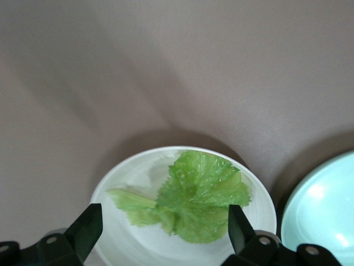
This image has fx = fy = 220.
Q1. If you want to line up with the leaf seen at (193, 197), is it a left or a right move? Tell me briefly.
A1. From what I can see, right.

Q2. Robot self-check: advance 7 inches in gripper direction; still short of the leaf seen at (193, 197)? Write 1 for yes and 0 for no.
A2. 0

